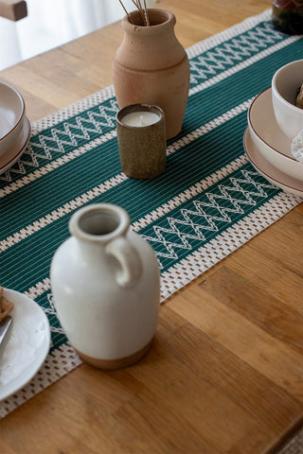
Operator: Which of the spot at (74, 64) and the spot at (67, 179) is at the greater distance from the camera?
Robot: the spot at (74, 64)
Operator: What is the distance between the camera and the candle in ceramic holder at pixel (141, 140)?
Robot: 1.19m
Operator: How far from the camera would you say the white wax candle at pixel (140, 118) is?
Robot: 1.20m
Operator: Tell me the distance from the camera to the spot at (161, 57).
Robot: 1.22m
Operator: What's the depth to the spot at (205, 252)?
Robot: 1.10m
